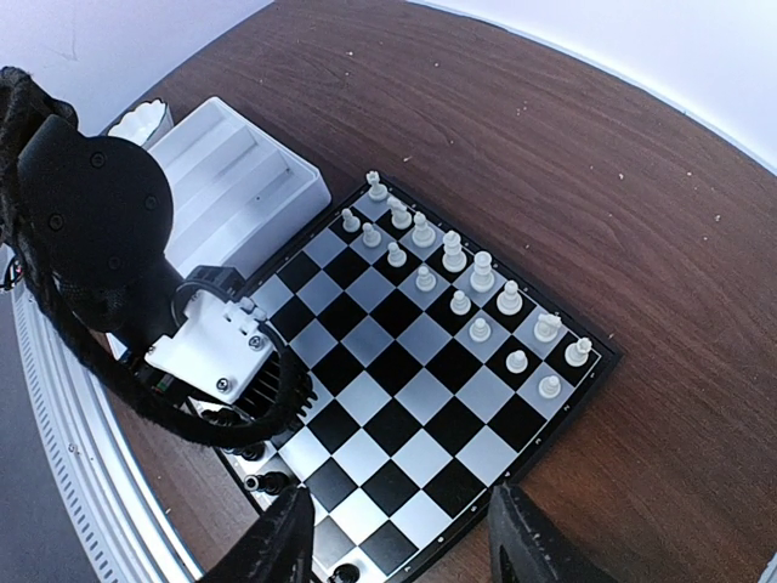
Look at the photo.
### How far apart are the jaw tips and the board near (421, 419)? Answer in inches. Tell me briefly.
Around 7.8 inches, I'd say.

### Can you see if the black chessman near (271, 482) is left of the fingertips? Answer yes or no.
Yes

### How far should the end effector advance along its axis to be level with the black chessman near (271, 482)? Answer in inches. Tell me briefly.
The black chessman near (271, 482): 5.1 inches.

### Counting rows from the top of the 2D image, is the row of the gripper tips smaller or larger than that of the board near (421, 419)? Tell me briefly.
The row number is larger for the gripper tips.

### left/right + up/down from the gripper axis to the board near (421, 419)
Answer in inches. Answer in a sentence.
The gripper should go 0.7 inches right and 4.5 inches down.

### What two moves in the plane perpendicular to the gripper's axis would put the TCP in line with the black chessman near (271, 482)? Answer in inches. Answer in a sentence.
Move 3.7 inches left and 6.0 inches down.

